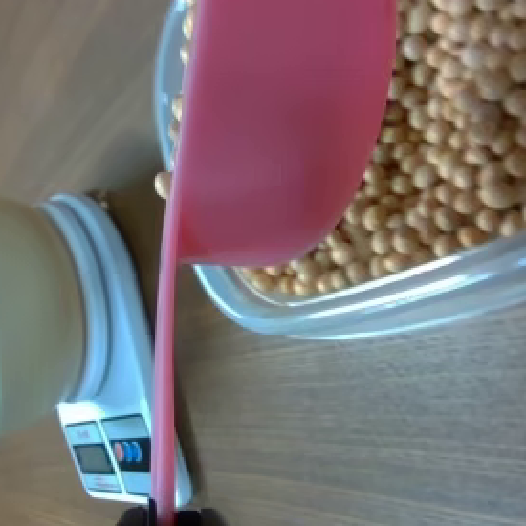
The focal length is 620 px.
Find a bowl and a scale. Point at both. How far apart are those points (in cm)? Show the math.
Bowl: at (0, 285), depth ~ 33.5 cm
Scale: at (108, 406), depth ~ 41.6 cm
Gap across the image ~ 9.2 cm
Depth gap = 41.6 - 33.5 = 8.1 cm
Distance = sqrt(gap across the image**2 + depth gap**2) = sqrt(9.2**2 + 8.1**2) = 12.3 cm
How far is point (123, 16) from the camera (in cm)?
36.6
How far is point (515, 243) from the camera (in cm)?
12.3
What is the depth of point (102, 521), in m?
0.52
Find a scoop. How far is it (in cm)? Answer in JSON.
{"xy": [285, 88], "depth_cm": 10.4}
